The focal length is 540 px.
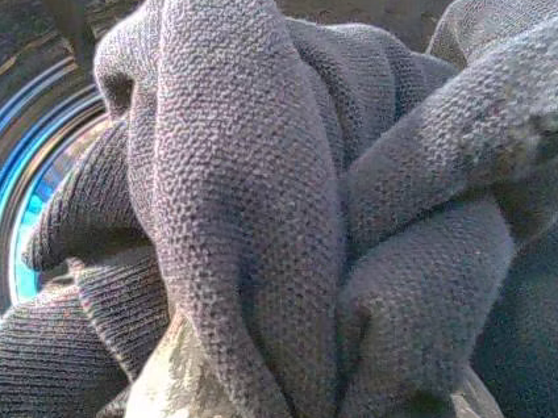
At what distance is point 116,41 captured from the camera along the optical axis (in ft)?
0.278

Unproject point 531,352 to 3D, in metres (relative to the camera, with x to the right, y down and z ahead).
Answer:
(0.042, 0.024, 0.092)

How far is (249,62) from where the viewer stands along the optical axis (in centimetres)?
6.4

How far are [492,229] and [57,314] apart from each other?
0.071 metres

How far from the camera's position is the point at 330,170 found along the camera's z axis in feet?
0.209

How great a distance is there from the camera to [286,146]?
0.199ft

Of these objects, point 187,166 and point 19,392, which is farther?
point 19,392

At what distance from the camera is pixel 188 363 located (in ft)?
0.202

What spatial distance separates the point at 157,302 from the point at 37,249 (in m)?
0.025

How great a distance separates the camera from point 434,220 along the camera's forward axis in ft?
0.214

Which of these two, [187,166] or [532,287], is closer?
[187,166]

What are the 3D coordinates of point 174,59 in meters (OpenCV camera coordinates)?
(-0.013, -0.018, 0.066)

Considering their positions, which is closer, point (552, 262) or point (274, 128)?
point (274, 128)

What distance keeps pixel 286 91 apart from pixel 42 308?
6.1 cm

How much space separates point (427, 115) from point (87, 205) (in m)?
0.054

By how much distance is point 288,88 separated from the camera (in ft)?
0.208

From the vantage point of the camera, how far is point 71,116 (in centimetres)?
61.4

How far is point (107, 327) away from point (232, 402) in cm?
3.7

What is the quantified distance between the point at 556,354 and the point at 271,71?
67 millimetres

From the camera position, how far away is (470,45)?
10.4cm

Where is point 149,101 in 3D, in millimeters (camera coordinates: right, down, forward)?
(-18, -15, 75)
